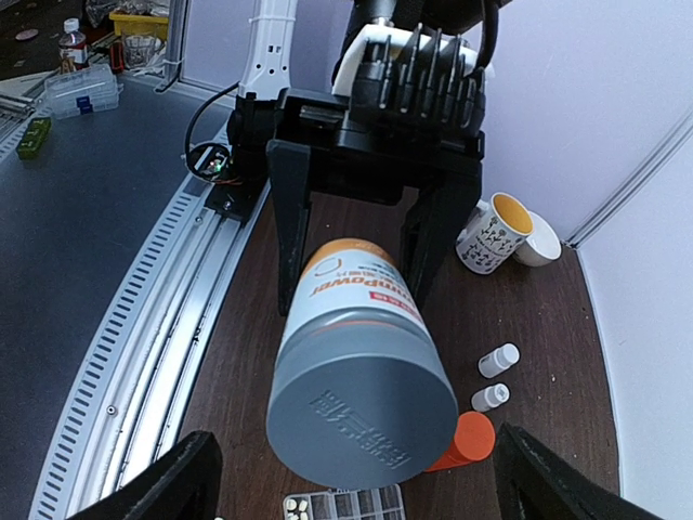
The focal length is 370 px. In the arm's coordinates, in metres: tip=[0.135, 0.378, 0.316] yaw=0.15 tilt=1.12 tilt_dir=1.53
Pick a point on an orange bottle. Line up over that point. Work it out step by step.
Orange bottle: at (472, 444)
Spot straight below the gripper: (357, 453)
Gap right in the image ≈ 0.195 m
Gap up in the image ≈ 0.036 m
Image right, in the arm's axes = (cos(yaw), sin(yaw)) = (cos(0.15), sin(0.15)) = (0.989, 0.149)
Image up, in the arm's axes = (-sin(yaw), cos(yaw)) = (-0.149, 0.989)
Move = gap right · image right + gap up · image up = 0.195 · (0.989, 0.149) + 0.036 · (-0.149, 0.989) = (0.187, 0.065) m
Goal = tip + move = (0.135, 0.378) + (0.187, 0.065) = (0.322, 0.443) m
Distance to move = √(0.187² + 0.065²) = 0.198 m
Lined up already (within 0.02 m)? 0.198 ≥ 0.02, so no
